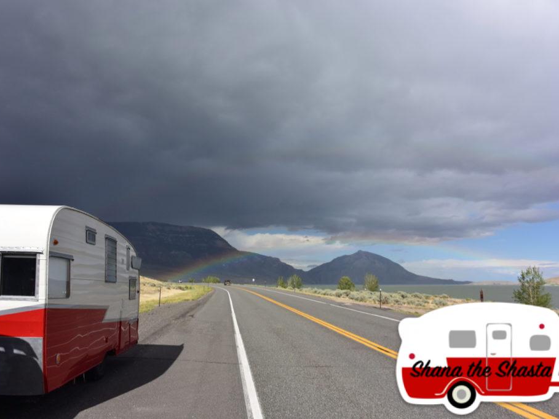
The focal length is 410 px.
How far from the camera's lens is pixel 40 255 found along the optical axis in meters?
5.39

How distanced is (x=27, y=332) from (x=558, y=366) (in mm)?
7021

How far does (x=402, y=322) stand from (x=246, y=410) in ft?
8.36

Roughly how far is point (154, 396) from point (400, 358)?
391 cm

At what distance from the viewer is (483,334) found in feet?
18.1

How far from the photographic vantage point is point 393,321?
687 inches

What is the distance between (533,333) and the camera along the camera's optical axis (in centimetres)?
549

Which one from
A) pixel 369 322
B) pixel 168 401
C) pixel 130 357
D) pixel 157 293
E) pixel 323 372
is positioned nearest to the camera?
pixel 168 401

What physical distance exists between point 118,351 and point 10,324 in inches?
140

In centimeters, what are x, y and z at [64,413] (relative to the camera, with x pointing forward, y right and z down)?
(570, -304, 288)

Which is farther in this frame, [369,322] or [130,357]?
[369,322]

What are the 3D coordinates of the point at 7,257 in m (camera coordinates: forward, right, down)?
(5.47, -3.70, 0.66)

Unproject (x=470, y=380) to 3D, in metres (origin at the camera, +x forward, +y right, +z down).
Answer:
(5.61, 2.57, 2.31)

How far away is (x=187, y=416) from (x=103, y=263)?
324cm

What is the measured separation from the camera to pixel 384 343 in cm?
1169

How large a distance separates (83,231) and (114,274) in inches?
67.0

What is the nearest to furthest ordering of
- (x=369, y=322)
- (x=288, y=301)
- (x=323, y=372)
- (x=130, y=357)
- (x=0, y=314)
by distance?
(x=0, y=314), (x=323, y=372), (x=130, y=357), (x=369, y=322), (x=288, y=301)

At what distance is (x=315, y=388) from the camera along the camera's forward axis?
279 inches

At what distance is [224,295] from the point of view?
148 ft

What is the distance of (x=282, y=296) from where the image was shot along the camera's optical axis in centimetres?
4253

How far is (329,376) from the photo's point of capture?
795cm

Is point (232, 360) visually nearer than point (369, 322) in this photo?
Yes
